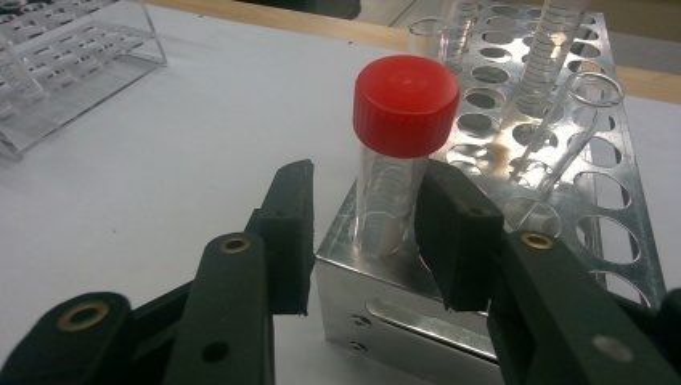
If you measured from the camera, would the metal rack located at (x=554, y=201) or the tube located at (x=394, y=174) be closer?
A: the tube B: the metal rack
A: the tube
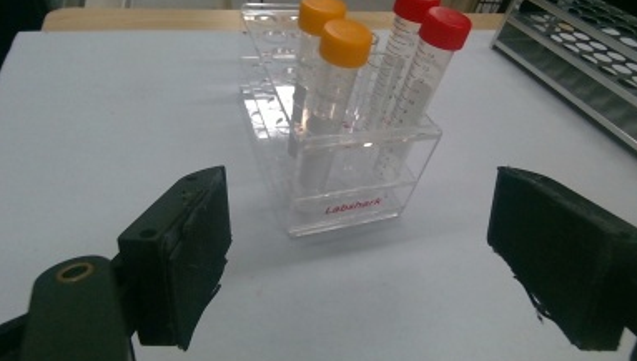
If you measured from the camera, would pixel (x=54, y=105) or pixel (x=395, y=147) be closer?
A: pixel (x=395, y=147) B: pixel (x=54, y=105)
A: pixel (x=395, y=147)
